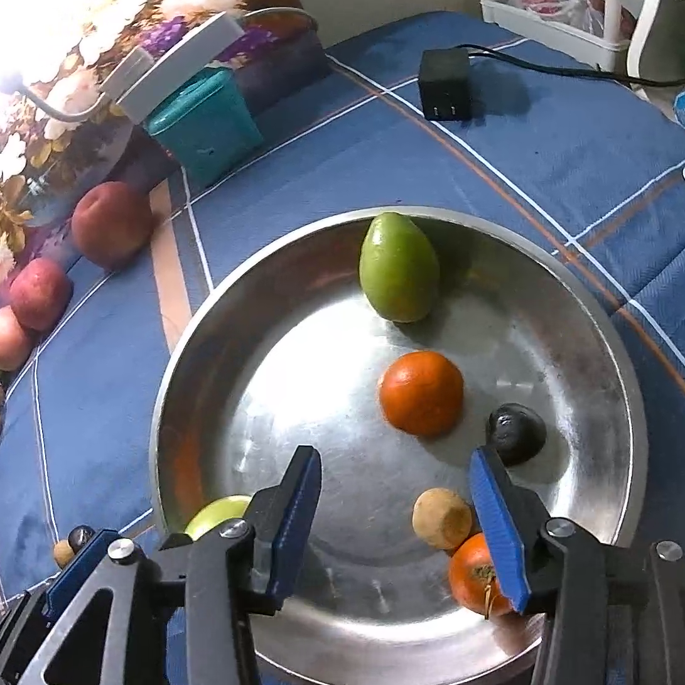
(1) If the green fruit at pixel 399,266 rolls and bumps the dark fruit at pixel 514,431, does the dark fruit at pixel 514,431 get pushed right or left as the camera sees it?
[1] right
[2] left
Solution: 1
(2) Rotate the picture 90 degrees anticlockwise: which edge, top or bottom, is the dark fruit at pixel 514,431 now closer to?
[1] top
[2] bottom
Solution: 1
